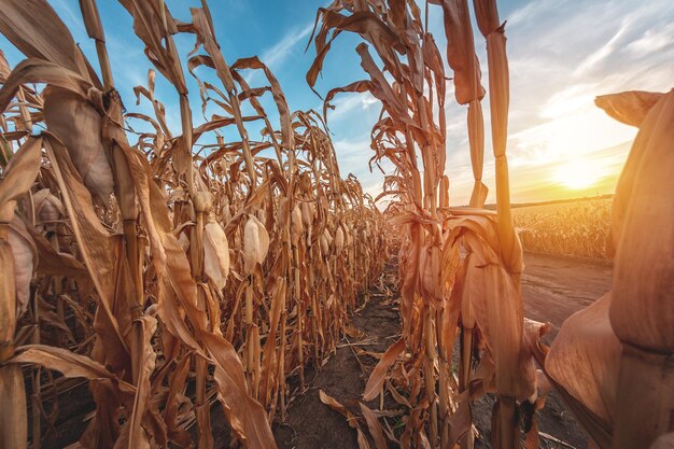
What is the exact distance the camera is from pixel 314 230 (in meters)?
2.05

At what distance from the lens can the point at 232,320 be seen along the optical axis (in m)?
1.19

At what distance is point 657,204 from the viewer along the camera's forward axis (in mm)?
329

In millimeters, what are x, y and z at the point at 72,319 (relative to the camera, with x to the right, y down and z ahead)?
(-3126, 1121, 2746)

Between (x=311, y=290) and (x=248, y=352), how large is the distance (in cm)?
89

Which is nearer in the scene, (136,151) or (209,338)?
(136,151)

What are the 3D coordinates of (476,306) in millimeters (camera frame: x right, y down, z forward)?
(416, 244, 693)

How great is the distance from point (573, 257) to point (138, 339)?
10403 mm

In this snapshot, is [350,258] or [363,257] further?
[363,257]

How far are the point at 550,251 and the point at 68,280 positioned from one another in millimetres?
12149

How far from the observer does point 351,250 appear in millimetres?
3443

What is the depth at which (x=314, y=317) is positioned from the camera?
2029mm

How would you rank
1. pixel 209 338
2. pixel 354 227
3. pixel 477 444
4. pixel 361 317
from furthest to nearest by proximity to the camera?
pixel 354 227 > pixel 361 317 > pixel 477 444 > pixel 209 338

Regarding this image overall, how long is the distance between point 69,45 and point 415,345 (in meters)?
1.74

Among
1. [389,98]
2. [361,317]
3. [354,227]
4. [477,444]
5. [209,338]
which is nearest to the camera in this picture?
[209,338]

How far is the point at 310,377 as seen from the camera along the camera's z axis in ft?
6.70

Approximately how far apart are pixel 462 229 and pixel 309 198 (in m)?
1.34

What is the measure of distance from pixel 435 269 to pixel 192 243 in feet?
3.11

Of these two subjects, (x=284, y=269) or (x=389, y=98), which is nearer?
(x=389, y=98)

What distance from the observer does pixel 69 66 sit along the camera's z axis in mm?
579

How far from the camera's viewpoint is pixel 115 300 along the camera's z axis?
0.65m

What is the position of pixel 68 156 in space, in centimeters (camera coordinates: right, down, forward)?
(-62, -16, 54)

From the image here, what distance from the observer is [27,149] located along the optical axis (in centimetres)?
49
